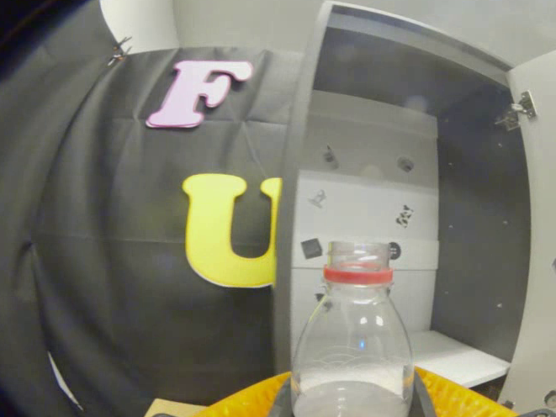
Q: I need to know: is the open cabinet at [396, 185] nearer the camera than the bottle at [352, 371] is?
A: no
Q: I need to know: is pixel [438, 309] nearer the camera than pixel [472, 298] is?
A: no
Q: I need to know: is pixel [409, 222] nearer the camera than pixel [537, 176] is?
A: no
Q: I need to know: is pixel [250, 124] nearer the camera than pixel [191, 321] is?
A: no
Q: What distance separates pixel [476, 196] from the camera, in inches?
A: 16.7
